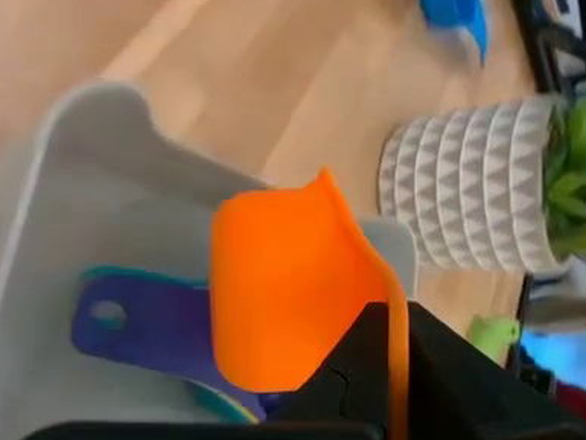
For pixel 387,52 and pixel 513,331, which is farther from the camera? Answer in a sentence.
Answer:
Comparing how far pixel 387,52 and pixel 513,331 are from the camera, the farther is pixel 513,331.
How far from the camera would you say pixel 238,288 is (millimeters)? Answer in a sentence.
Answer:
Pixel 238,288 has a depth from the camera of 139 millimeters.
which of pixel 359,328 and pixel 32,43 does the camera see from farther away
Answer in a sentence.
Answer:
Checking pixel 359,328 against pixel 32,43, the farther from the camera turns out to be pixel 32,43.
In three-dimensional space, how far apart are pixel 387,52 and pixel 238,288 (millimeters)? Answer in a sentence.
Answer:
As the crow flies, pixel 387,52 to pixel 238,288 is 317 millimeters.
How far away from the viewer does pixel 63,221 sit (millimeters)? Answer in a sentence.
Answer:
Measured from the camera, pixel 63,221 is 208 millimeters away.
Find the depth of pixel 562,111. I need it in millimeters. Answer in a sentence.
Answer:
The distance from the camera to pixel 562,111 is 320 millimeters.
